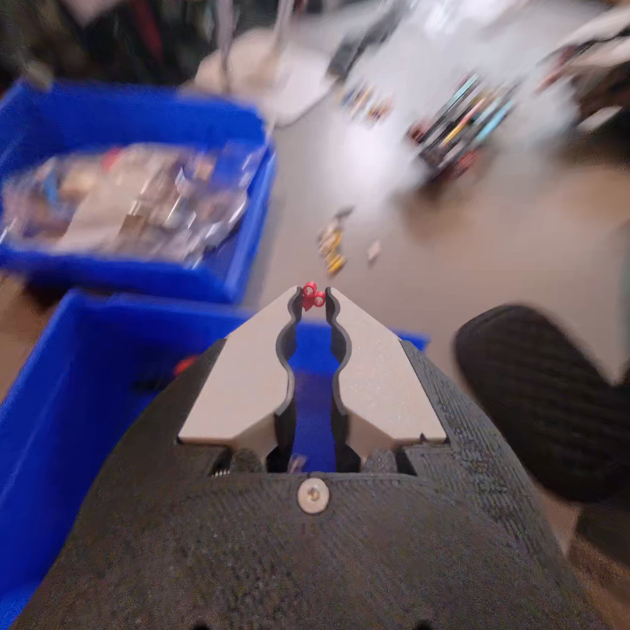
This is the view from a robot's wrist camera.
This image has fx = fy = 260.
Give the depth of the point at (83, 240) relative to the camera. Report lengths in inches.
9.6
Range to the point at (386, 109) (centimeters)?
44.5
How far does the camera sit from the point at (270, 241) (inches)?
13.7
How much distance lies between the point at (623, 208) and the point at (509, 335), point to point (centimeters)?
29.7
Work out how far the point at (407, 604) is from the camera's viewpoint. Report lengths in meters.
0.038
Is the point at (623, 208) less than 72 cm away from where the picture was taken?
yes
